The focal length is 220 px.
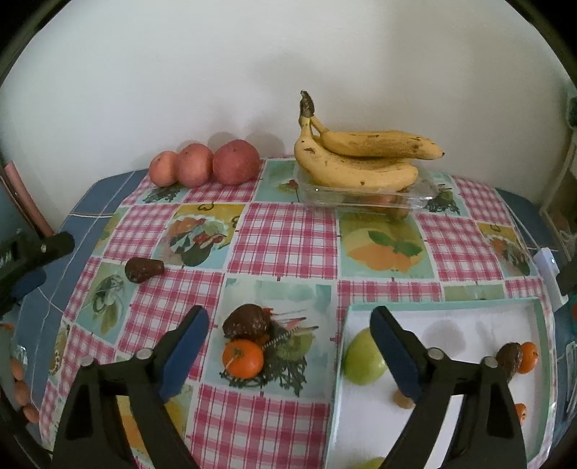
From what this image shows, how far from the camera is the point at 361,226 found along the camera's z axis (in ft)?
0.892

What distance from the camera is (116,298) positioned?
0.232 meters

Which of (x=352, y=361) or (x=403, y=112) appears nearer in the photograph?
(x=352, y=361)

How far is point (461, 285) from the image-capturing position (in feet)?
0.657

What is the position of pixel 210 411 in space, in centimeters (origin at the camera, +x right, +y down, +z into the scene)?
(-7.2, 15.2, 15.5)

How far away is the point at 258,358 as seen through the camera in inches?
6.60

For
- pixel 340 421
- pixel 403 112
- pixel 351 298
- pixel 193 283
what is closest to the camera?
pixel 340 421

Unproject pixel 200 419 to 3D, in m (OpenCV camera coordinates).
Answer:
(-0.082, 0.160, 0.150)

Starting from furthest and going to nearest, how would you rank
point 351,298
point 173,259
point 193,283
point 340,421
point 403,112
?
point 403,112, point 173,259, point 193,283, point 351,298, point 340,421

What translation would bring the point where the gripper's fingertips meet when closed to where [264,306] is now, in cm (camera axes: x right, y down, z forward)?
(-2.5, 2.3, 9.0)

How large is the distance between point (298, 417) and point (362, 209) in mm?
262

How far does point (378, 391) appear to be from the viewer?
154 millimetres

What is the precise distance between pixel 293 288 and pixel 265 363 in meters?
0.082

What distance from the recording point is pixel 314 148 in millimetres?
243

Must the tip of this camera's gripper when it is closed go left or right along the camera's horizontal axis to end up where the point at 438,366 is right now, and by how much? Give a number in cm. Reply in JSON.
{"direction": "right", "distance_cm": 5.3}

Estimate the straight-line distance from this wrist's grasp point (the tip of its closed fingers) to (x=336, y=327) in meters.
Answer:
0.094

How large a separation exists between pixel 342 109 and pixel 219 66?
0.230 meters

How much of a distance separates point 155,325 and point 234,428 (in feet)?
0.468

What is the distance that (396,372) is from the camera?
0.243 ft

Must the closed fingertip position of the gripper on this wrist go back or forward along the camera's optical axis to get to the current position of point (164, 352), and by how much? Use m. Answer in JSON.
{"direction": "back", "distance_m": 0.062}

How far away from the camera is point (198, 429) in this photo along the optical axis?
0.468ft

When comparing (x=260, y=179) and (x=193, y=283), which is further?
(x=260, y=179)

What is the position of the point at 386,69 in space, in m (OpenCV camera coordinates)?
(0.159, -0.287, 0.242)

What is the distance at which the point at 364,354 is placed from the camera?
5.83 inches

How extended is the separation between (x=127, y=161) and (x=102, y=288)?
0.372 m

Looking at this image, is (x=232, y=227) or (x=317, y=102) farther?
(x=317, y=102)

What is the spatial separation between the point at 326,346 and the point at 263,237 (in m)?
0.148
